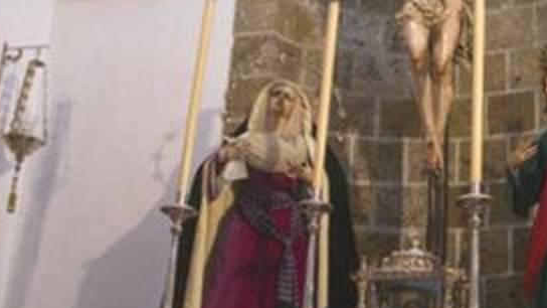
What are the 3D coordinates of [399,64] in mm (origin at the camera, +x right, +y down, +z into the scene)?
(652, -460, 4930)

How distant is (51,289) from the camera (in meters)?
4.68

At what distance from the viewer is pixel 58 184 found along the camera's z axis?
483cm

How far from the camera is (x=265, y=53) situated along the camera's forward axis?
464 centimetres

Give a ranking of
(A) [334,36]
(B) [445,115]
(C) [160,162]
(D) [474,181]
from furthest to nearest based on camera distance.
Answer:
1. (C) [160,162]
2. (B) [445,115]
3. (A) [334,36]
4. (D) [474,181]

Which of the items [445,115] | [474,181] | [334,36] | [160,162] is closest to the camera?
[474,181]

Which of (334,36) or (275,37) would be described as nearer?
(334,36)

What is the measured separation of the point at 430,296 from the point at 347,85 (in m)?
1.89

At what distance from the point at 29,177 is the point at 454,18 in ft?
7.36

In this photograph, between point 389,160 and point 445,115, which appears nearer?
point 445,115

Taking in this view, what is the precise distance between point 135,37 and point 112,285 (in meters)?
1.25

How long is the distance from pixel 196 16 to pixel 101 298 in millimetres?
1453

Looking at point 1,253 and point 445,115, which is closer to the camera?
point 445,115

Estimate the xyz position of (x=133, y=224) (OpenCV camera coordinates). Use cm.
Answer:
(-65, 33, 461)

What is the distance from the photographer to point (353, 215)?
4.62 metres

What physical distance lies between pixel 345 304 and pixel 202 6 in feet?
5.92

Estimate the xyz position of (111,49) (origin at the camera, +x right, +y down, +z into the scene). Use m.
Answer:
(-0.81, -0.53, 4.97)

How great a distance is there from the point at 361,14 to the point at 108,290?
188cm

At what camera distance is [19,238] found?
4825mm

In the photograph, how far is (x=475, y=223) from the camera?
2738 mm

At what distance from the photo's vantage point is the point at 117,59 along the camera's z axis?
493cm

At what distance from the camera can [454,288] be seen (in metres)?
3.45

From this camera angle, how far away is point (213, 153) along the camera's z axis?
12.8ft
